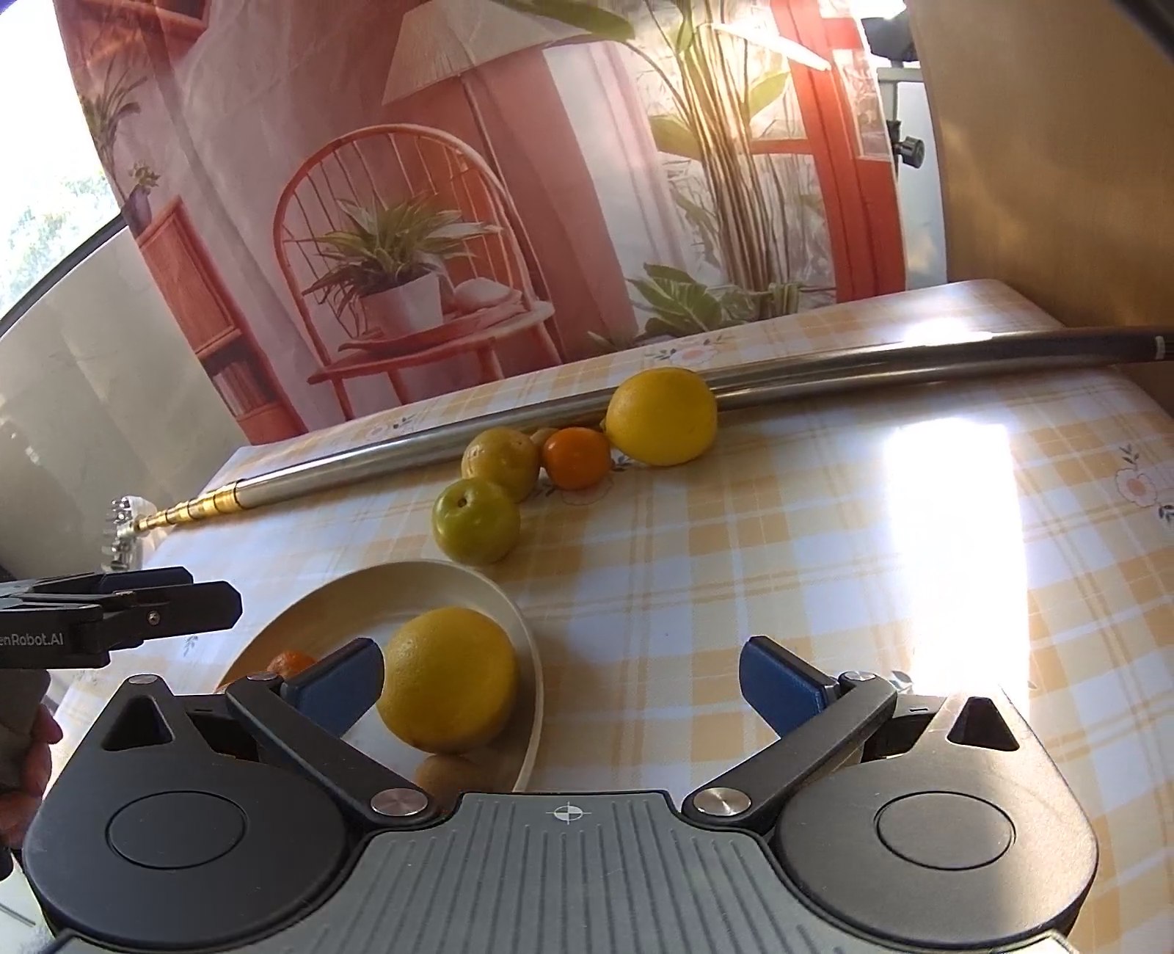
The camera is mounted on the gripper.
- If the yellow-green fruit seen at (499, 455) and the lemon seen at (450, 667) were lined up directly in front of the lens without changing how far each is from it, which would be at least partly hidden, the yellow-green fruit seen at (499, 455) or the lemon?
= the yellow-green fruit
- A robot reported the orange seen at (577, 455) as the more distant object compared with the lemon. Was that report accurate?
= yes
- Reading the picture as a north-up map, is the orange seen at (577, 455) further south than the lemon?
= no
